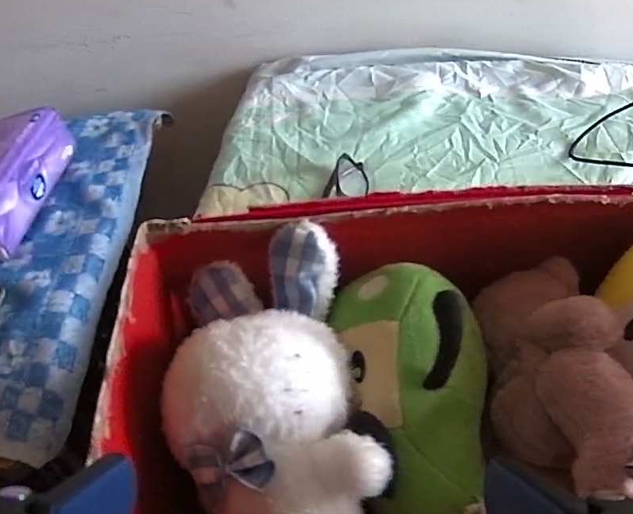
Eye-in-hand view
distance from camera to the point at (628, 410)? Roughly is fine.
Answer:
Approximately 187 mm.
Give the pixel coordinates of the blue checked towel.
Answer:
(76, 298)
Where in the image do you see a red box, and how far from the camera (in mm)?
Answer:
(131, 338), 241 mm
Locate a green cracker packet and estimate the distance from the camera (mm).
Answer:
Not found.
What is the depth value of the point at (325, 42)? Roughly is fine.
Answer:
Approximately 644 mm.
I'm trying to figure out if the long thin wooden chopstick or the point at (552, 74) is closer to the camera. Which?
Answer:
No long thin wooden chopstick in view.
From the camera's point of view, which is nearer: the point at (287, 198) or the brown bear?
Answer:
The brown bear.
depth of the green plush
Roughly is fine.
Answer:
Approximately 232 mm.
